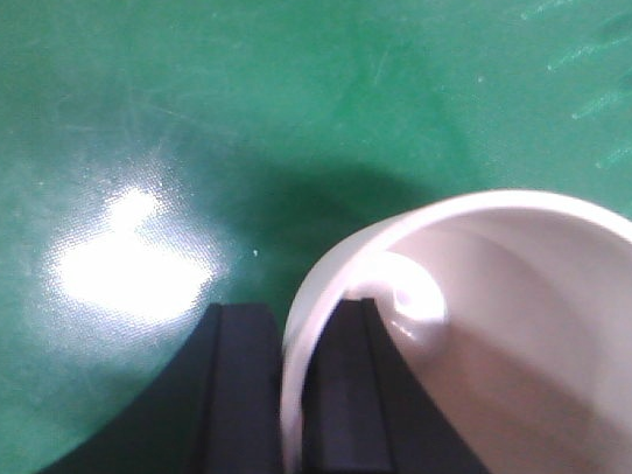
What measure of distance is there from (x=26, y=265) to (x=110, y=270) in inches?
1.08

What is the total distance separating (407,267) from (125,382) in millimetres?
100

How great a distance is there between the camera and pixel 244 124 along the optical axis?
0.197 metres

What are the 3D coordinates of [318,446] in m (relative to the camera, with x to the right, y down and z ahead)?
(0.000, 0.027, 0.078)

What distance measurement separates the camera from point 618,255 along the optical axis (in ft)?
0.360

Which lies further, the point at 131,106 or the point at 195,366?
the point at 131,106

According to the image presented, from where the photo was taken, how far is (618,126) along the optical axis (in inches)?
8.32

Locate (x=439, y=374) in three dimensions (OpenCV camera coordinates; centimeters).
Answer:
(3.7, 4.1, 17.8)

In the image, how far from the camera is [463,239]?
15.7 centimetres

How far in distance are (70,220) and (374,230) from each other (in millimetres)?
126

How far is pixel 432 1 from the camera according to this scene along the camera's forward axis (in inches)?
8.04

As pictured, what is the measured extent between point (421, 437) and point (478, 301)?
0.314 feet

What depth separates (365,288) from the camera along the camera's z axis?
184mm

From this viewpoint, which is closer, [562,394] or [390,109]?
[562,394]

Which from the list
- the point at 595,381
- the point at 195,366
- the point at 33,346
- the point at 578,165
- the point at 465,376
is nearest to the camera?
the point at 195,366

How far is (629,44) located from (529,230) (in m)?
0.133

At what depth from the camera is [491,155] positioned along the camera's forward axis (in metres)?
0.206

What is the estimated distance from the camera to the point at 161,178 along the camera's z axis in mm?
194

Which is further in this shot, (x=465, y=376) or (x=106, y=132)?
(x=106, y=132)

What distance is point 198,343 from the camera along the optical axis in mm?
96

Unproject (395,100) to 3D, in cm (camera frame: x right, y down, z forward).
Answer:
(2.8, -4.8, 20.2)

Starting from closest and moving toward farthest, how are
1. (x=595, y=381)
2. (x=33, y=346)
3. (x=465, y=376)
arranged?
(x=595, y=381) < (x=465, y=376) < (x=33, y=346)

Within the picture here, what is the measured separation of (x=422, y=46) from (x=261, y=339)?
14.3 cm
